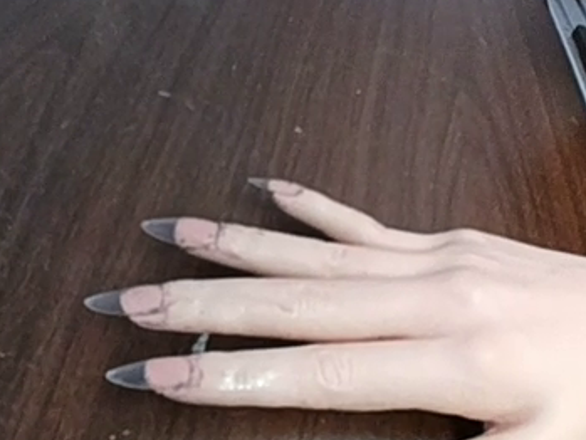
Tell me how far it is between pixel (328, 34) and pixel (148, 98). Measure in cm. About 10.8 centimetres, straight-line.
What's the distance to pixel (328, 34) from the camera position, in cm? 27.6 centimetres, roughly.
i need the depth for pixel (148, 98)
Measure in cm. The camera is 21.3 centimetres from pixel (148, 98).
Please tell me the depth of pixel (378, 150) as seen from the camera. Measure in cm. 23.1 centimetres.
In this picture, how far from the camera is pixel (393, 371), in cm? About 13.9 centimetres from the camera.
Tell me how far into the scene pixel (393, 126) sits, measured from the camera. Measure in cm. Pixel (393, 126) sits about 24.3 centimetres away.
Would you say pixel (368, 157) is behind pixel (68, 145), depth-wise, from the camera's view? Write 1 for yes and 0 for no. 1
